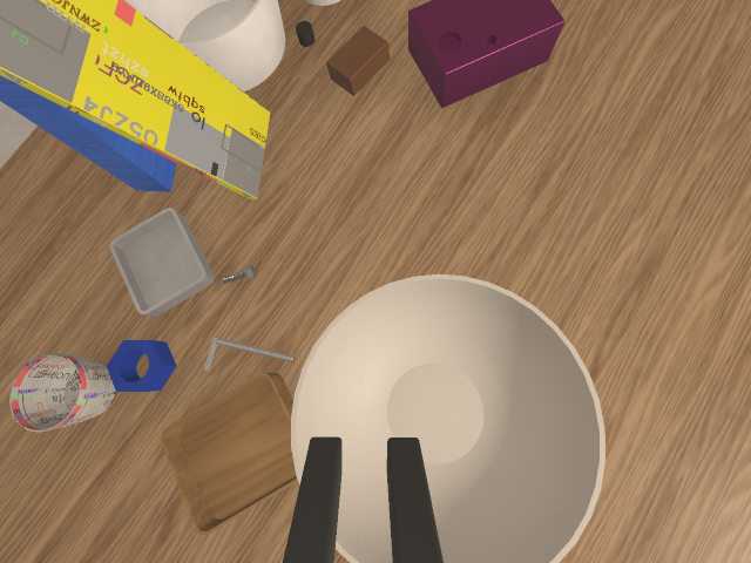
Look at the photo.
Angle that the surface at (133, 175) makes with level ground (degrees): 90 deg
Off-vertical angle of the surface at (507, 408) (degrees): 51 deg
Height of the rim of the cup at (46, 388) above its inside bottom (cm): 3.9cm
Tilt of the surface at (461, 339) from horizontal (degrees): 41 deg
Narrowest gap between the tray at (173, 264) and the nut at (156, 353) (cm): 2.1cm
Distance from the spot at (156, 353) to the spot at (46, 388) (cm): 9.3cm
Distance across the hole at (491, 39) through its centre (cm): 0.8cm
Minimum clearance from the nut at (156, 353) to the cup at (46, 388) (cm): 0.6cm
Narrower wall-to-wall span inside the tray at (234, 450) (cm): 7.4cm
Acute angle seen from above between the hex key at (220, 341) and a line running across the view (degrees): 13 deg
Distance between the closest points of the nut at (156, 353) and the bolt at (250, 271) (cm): 6.6cm
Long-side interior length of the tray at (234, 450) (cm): 8.6cm
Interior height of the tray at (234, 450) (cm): 2.2cm
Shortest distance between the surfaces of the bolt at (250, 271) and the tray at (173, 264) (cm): 1.0cm
